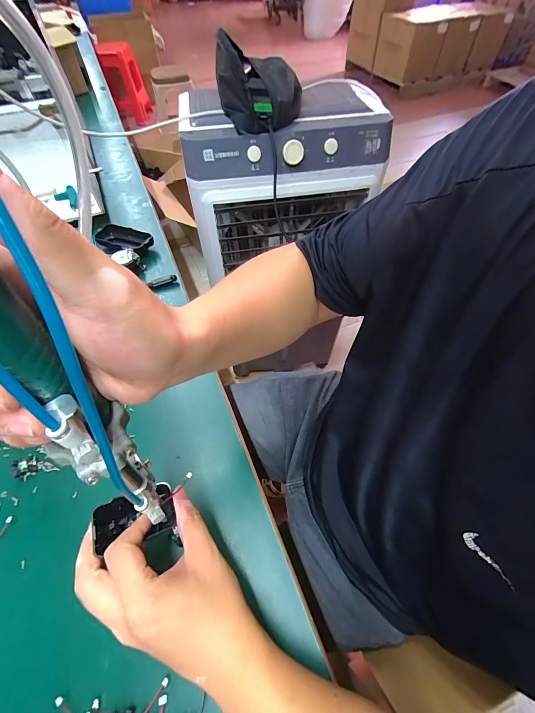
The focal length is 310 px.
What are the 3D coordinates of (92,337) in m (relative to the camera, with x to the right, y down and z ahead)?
(-0.079, -0.009, 0.141)

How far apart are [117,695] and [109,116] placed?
4.177 ft

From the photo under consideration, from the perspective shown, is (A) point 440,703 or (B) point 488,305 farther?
(A) point 440,703

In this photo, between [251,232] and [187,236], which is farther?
[187,236]

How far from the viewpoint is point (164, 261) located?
0.574 m

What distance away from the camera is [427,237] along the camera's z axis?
25.4 cm

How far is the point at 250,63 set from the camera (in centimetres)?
59.5

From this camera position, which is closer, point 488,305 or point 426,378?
point 488,305

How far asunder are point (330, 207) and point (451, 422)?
23.76 inches

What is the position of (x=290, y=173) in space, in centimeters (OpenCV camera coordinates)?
(4.4, -35.8, 60.8)

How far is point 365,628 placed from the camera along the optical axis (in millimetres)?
436

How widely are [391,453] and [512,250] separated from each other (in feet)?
0.701

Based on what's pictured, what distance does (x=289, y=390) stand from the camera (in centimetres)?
57.0

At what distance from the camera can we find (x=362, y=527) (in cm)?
39.3

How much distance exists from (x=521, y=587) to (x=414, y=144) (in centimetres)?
281.5

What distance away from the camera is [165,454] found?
378 mm

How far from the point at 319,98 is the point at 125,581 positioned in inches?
33.26

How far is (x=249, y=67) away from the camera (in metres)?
0.581

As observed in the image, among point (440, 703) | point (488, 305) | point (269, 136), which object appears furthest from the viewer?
point (269, 136)

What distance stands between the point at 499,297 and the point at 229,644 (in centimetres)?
31.2

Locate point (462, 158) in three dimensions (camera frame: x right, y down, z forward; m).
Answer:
(0.144, -0.147, 0.230)

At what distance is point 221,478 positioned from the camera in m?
0.377

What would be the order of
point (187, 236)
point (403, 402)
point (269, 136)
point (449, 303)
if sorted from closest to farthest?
point (449, 303), point (403, 402), point (269, 136), point (187, 236)
